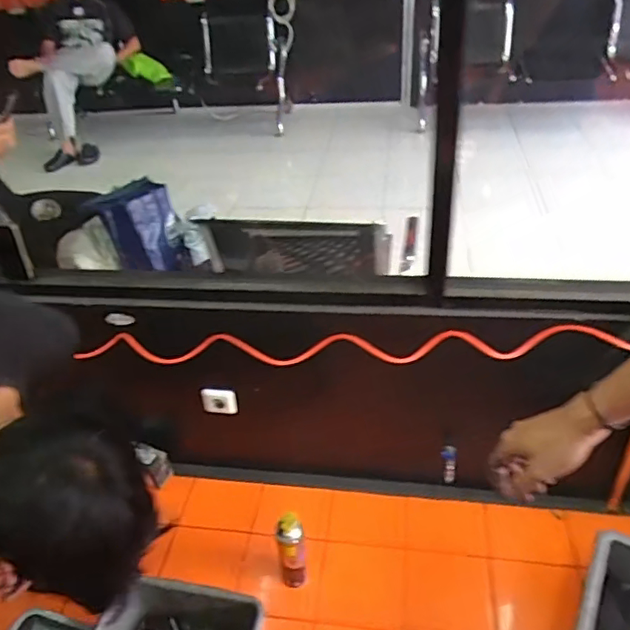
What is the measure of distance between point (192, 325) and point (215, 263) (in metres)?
0.35

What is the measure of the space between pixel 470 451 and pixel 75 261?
47.42 inches

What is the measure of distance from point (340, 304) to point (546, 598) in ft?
2.67

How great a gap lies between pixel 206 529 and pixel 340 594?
370 millimetres

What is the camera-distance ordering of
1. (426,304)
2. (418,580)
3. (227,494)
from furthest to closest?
1. (227,494)
2. (418,580)
3. (426,304)

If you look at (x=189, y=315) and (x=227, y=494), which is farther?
(x=227, y=494)

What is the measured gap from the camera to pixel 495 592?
4.242ft

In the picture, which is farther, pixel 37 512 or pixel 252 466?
pixel 252 466

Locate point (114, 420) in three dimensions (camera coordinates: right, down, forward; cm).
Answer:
(-49.6, 26.0, 139.5)

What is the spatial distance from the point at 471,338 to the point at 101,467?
2.367 ft

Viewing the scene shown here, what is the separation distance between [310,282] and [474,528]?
29.38 inches

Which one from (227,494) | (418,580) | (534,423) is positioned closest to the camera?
(534,423)

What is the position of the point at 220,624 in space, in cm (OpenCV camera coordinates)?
(-20.6, 67.4, 123.5)

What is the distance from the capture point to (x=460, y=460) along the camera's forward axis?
1.44 meters

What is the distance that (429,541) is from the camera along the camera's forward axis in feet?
4.57

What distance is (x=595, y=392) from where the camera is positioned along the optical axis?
549 mm

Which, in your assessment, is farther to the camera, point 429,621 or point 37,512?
point 429,621

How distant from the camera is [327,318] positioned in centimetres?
121.8

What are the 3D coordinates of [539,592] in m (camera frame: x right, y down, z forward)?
(0.509, 0.629, 1.285)

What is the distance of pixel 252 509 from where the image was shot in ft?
4.88

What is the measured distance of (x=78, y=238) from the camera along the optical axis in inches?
64.77

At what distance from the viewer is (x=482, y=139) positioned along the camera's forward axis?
275.2 cm

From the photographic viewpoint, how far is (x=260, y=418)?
1454 millimetres
